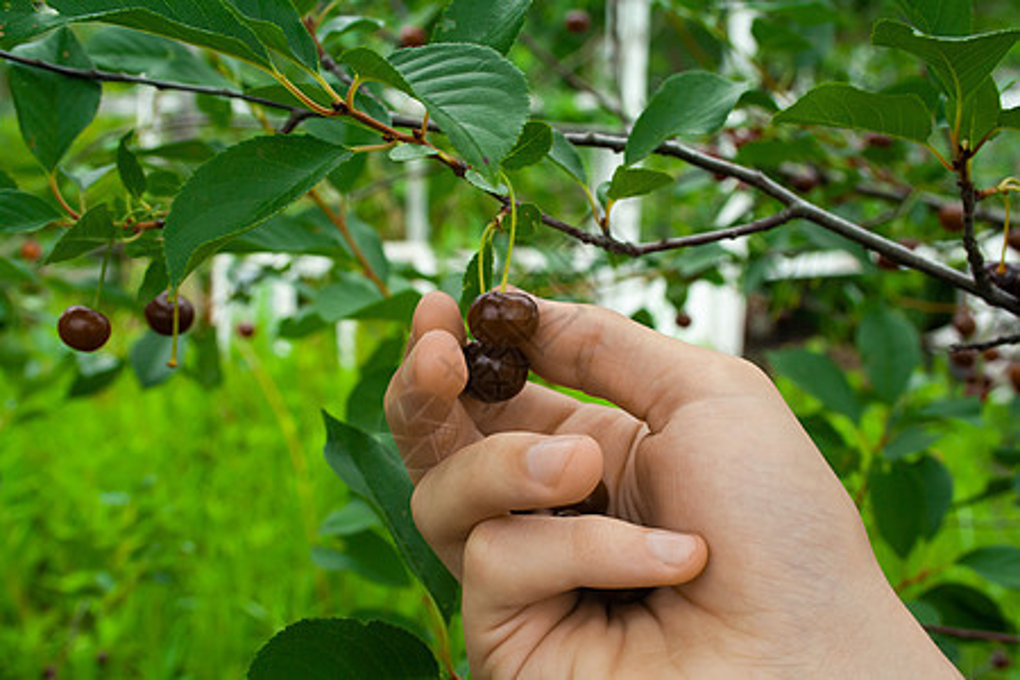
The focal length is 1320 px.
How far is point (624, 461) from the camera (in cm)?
39.5
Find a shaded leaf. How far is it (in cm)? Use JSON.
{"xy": [388, 502], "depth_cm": 38.8}
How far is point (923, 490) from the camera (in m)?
0.531
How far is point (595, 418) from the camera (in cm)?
40.5
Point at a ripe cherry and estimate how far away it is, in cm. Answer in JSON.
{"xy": [504, 318], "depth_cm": 34.2}
